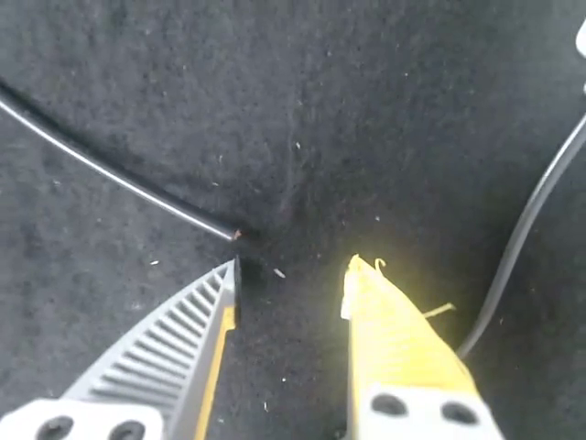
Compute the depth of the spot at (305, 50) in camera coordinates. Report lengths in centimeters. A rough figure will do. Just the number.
11
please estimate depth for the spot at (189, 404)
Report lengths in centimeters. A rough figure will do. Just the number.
8
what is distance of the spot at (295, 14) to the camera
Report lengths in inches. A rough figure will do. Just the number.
4
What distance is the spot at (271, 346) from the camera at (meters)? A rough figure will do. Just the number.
0.13
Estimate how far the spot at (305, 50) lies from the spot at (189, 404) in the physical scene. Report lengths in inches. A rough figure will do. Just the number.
3
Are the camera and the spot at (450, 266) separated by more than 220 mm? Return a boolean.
False
